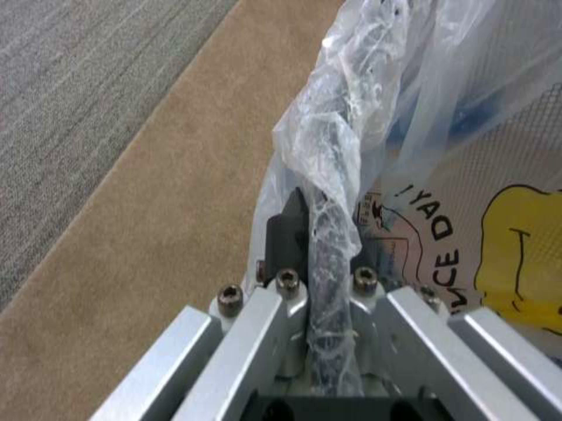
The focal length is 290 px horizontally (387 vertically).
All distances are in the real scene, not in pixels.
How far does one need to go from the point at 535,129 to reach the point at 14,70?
0.77m

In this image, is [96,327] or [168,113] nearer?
[96,327]

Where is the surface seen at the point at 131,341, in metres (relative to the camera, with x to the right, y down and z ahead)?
(-0.222, 0.144, 0.416)

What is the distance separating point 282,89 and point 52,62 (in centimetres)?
48.8

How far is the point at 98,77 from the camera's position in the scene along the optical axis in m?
0.58

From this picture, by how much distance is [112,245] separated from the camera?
1.509ft

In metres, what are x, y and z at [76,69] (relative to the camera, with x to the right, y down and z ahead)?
(-0.419, -0.216, 0.574)

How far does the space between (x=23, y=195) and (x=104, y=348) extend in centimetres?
23.9

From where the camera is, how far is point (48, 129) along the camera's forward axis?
508mm

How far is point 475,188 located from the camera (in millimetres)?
211

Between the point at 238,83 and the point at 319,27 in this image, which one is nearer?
the point at 238,83

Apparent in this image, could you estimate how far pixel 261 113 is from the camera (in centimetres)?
67.3

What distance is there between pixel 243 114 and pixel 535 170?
1.823ft

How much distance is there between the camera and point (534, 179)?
7.25 inches

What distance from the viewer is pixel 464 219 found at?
0.22 metres

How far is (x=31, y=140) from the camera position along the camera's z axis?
0.49 metres

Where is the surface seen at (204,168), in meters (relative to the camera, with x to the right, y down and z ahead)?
(-0.156, -0.064, 0.568)

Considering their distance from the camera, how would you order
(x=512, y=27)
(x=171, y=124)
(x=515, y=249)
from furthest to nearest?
(x=171, y=124)
(x=515, y=249)
(x=512, y=27)

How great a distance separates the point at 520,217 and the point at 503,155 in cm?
3.5

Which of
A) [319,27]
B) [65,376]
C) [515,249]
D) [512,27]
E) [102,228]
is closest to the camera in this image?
[512,27]

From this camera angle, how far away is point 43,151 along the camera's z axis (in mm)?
490

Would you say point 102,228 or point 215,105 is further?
point 215,105
